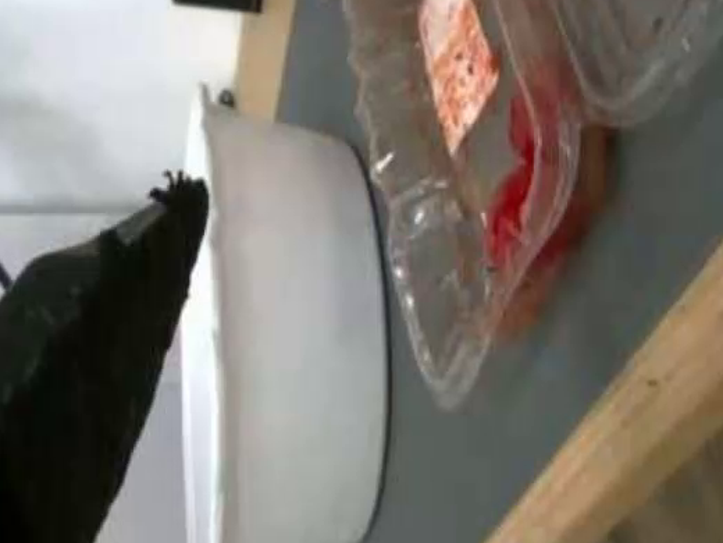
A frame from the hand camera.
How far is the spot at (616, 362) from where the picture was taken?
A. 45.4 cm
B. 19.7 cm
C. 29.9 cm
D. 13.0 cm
B

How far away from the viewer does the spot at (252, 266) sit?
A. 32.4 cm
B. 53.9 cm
A

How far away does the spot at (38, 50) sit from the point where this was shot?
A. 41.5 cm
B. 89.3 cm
B

